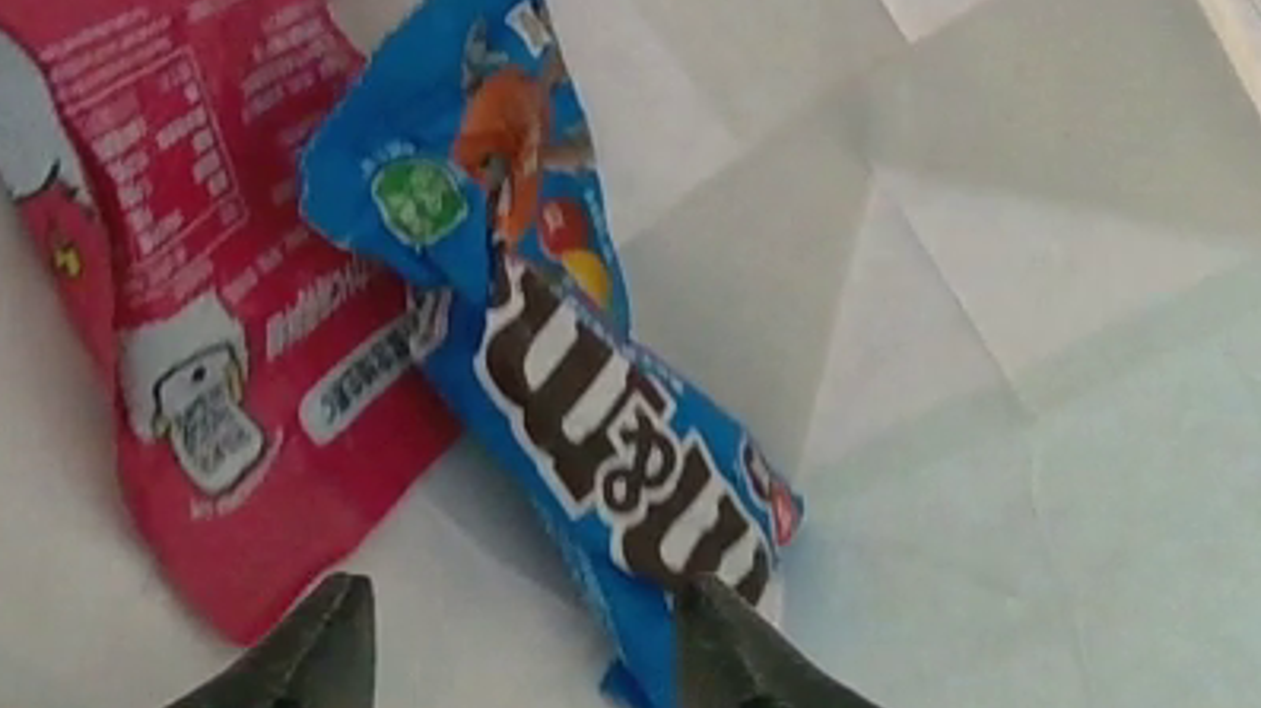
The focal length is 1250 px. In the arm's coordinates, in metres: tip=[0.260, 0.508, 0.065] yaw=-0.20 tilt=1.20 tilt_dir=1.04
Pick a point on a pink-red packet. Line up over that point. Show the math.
Pink-red packet: pixel (290, 458)
Where the gripper would land: (316, 615)
Offset right in the image: about -0.008 m
Offset up in the image: about 0.022 m
Image right, in the arm's axes = (cos(yaw), sin(yaw)) = (cos(-0.20), sin(-0.20)) = (0.980, -0.199)
Image up, in the arm's axes = (-sin(yaw), cos(yaw)) = (0.199, 0.980)
Move = offset right * image right + offset up * image up = -0.008 * (0.980, -0.199) + 0.022 * (0.199, 0.980) = (-0.003, 0.023) m
Goal = tip + move = (0.260, 0.508) + (-0.003, 0.023) = (0.257, 0.531) m
Distance to move = sqrt((-0.003)^2 + 0.023^2) = 0.023 m
Lined up already (within 0.02 m)? 0.023 >= 0.02, so no
